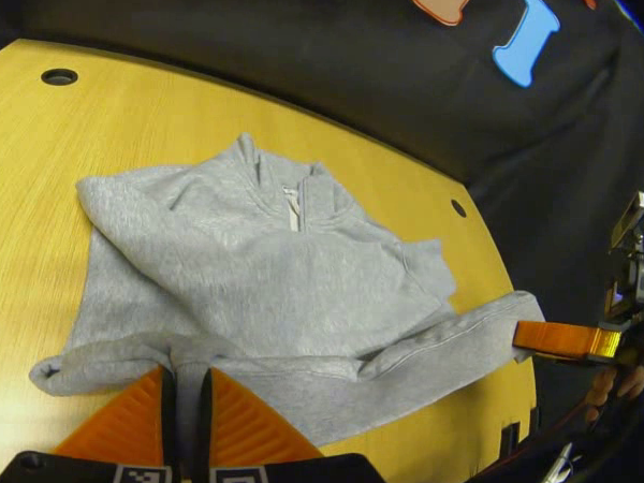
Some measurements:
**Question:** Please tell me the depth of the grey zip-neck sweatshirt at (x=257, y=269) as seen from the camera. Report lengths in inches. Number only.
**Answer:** 11.2

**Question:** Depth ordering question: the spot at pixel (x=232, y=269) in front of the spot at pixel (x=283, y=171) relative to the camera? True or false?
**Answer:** True.

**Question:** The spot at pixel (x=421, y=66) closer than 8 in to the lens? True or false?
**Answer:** False.

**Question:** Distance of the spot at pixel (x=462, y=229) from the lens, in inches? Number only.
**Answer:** 27.9

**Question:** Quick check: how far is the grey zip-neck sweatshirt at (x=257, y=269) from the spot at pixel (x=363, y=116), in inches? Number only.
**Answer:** 16.3

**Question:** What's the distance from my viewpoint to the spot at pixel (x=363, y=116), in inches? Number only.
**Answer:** 22.3

